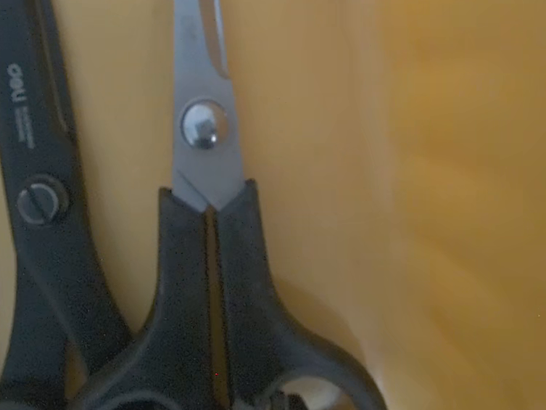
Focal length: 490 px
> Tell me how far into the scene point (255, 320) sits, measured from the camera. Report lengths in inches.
3.5in, roughly.
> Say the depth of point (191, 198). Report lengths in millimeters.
Close to 86mm.
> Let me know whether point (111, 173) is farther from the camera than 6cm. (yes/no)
Yes
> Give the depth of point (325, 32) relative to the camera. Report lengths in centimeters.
It's about 8.4cm away.
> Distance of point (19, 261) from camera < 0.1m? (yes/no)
Yes
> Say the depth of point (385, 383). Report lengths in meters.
It's 0.105m away.
